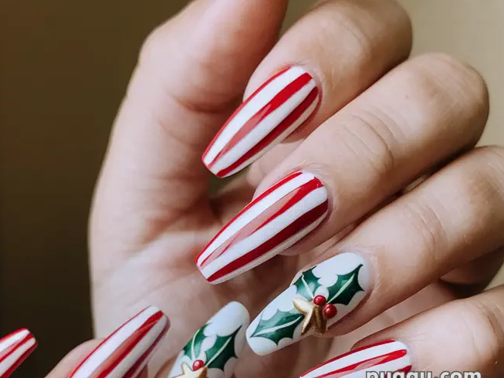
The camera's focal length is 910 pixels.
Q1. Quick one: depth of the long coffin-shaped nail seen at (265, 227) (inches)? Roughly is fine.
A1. about 6 in

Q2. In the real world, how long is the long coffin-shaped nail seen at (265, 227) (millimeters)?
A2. about 27 mm

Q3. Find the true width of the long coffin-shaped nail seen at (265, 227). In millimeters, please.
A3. about 10 mm

